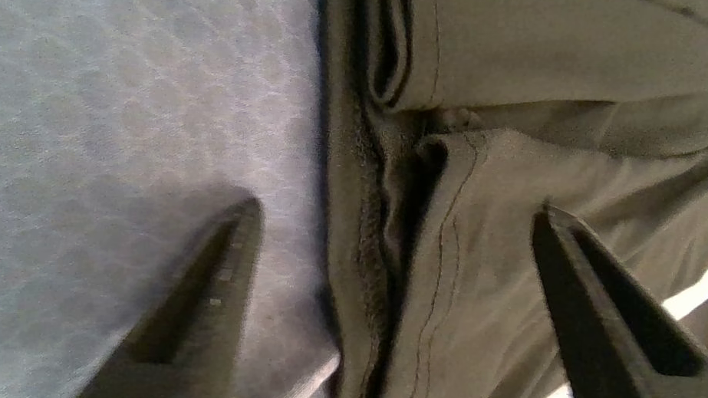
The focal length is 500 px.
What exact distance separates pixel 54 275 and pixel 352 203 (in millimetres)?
67

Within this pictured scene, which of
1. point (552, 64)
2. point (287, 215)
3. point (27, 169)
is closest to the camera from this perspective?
point (27, 169)

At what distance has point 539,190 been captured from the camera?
0.559ft

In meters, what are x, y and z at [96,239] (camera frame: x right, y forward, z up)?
(-0.049, 0.095, -0.008)

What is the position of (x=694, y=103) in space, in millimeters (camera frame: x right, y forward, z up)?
(187, 276, 53)

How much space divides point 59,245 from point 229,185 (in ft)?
0.115

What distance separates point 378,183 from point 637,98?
0.149 metres

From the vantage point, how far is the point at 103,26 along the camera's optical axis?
8.8cm

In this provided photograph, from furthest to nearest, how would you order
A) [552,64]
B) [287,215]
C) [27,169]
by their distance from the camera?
[552,64] → [287,215] → [27,169]

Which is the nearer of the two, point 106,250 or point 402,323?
point 106,250

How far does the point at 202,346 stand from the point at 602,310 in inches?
2.75

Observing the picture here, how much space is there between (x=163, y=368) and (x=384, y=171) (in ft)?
0.248

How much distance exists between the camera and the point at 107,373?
0.071 meters

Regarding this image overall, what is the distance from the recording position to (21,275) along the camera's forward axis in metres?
0.090

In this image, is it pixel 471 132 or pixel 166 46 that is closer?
pixel 166 46

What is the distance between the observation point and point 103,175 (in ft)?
0.302

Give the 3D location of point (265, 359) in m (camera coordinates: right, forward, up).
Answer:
(-0.022, 0.122, -0.040)

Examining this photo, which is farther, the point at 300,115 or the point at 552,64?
the point at 552,64

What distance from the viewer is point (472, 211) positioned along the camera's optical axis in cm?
15.0

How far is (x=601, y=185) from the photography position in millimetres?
194

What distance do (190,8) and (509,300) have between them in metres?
0.144

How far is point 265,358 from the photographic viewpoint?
0.122 meters

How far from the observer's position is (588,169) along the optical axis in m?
0.185
